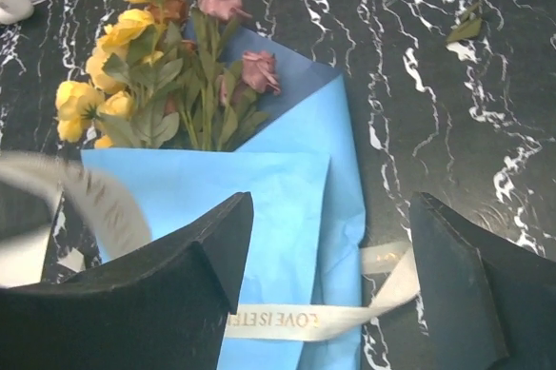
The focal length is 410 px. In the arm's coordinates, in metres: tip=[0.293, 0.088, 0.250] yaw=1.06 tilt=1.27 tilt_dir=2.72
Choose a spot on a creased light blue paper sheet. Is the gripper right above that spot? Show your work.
Creased light blue paper sheet: pixel (308, 130)
Where the gripper would land: (398, 267)
Gap right in the picture ≈ -0.064 m
Gap up in the picture ≈ 0.114 m
Picture right, in the arm's axes = (cos(yaw), sin(yaw)) = (cos(1.06), sin(1.06)) = (0.489, 0.872)
Picture up, in the arm's axes = (-sin(yaw), cos(yaw)) = (-0.872, 0.489)
Move = gap right × picture right + gap up × picture up = -0.064 × (0.489, 0.872) + 0.114 × (-0.872, 0.489) = (-0.131, 0.000) m
New position = tip + move = (0.293, 0.088) + (-0.131, 0.000) = (0.162, 0.088) m
Distance to move = √((-0.131)² + 0.000²) = 0.131 m
Lined up (within 0.02 m)? 0.131 ≥ 0.02, so no
